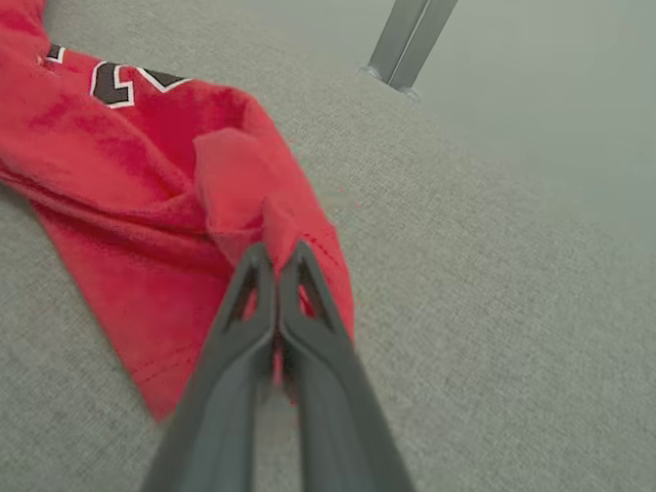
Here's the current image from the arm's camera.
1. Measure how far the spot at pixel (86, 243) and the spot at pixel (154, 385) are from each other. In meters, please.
0.065 meters
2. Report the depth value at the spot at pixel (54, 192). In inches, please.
7.5 inches
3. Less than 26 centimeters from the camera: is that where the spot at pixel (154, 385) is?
Yes
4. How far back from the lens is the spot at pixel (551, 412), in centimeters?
23.2 centimeters
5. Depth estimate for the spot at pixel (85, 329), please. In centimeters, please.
17.9 centimeters
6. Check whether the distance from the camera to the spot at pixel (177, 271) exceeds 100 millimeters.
Yes
